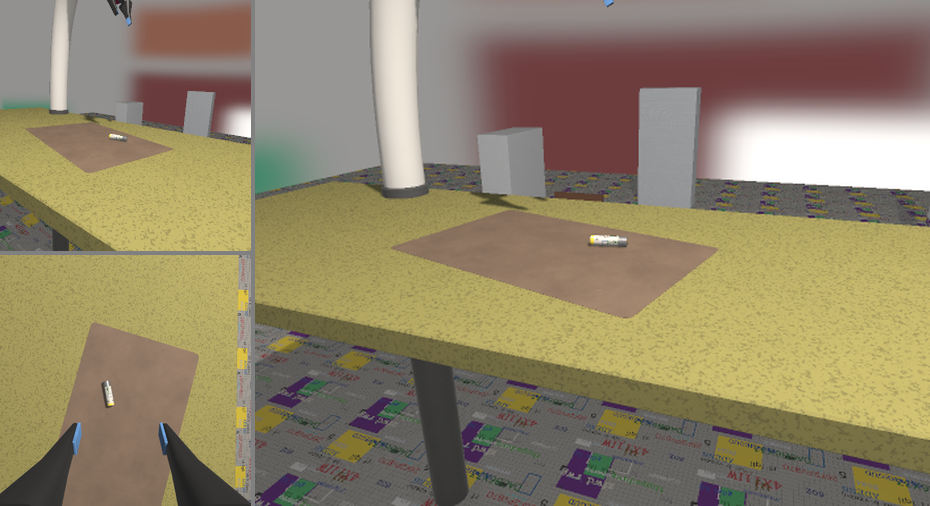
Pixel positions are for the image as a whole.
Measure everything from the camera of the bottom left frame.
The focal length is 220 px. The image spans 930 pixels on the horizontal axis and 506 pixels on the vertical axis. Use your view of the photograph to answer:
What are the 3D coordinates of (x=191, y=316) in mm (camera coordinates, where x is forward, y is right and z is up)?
(486, 144, 140)

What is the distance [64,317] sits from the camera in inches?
17.55

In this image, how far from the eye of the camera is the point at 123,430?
0.460 metres

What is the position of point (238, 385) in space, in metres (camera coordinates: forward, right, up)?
(1.372, 0.689, -0.034)

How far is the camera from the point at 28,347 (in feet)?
1.425

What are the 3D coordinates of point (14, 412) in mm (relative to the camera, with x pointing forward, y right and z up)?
(429, -217, -63)

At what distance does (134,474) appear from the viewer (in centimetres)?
46.3

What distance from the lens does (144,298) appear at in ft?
1.546

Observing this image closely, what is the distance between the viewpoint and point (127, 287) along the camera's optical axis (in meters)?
0.466

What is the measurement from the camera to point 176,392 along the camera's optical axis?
0.479 m

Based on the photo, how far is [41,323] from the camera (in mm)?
439

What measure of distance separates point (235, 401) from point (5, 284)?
0.537 meters

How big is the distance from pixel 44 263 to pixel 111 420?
0.344m

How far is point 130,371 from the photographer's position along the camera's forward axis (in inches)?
18.28

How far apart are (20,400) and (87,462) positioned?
0.181 metres
